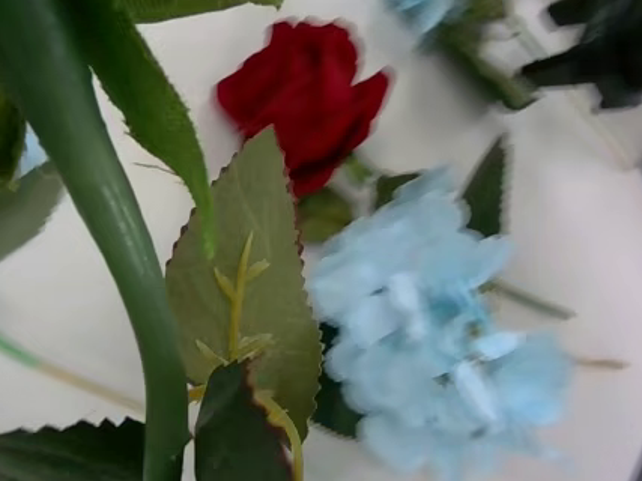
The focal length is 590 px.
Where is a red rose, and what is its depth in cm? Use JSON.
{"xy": [308, 90], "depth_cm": 29.3}
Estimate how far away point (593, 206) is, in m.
0.509
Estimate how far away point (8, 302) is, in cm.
26.7
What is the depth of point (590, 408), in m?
0.459
